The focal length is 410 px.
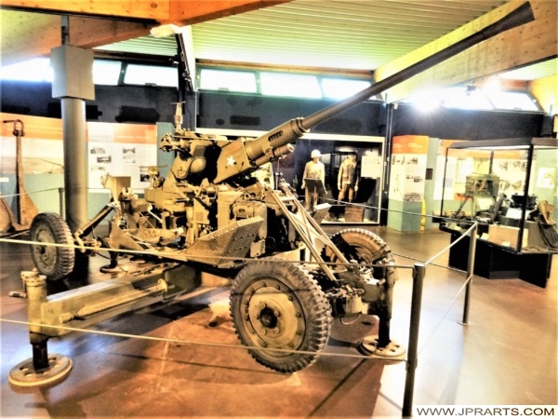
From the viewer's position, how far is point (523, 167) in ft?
22.8

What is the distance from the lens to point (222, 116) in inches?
424

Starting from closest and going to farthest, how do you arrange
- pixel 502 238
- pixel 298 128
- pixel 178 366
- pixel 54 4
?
pixel 178 366, pixel 298 128, pixel 54 4, pixel 502 238

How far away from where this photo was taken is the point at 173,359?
3.60m

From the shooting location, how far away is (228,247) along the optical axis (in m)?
3.88

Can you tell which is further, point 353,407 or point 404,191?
point 404,191

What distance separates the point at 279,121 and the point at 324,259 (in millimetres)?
7158

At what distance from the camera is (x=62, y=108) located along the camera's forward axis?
660 cm

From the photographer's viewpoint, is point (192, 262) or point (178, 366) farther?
point (192, 262)

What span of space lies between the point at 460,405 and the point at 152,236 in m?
3.62

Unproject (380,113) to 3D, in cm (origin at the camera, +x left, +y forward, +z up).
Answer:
(-287, 1143, 271)

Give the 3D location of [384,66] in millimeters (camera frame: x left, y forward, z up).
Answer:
(-2962, 11375, 4007)

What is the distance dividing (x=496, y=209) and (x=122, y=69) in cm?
938

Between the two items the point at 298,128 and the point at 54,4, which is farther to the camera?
the point at 54,4

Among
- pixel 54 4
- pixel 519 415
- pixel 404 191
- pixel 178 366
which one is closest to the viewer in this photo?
pixel 519 415

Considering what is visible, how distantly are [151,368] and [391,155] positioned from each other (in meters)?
9.51

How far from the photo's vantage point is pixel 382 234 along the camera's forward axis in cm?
1026

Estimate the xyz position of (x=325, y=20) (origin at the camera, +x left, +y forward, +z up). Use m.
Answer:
(-0.91, 8.00, 3.72)

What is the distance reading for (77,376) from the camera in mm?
3266

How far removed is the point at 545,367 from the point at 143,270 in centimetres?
398

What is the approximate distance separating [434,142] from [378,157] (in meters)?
1.52

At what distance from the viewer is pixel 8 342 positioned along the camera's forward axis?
382 centimetres

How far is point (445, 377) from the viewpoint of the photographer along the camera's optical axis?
11.3 ft
